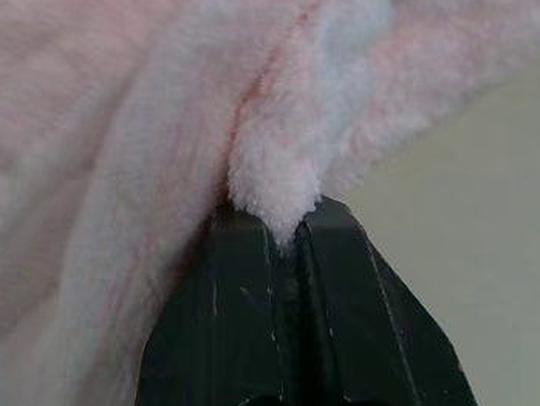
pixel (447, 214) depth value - 9.7 centimeters
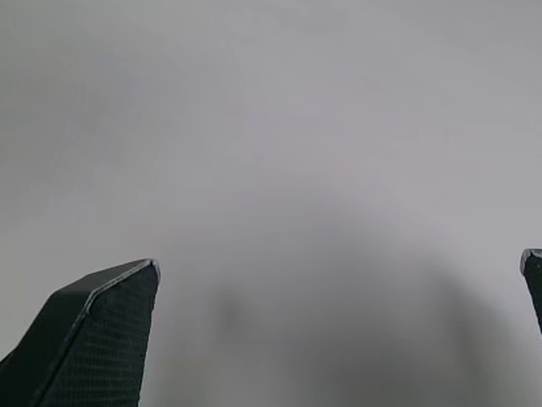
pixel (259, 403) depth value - 11.5 centimeters
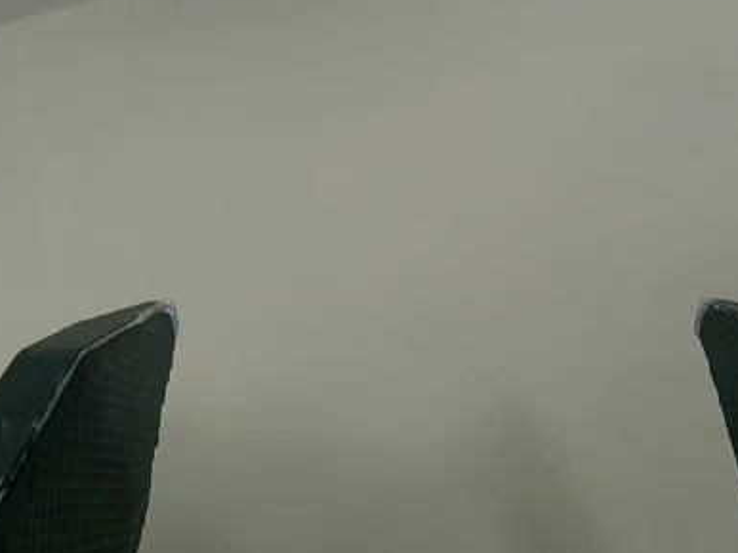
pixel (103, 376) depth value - 7.8 centimeters
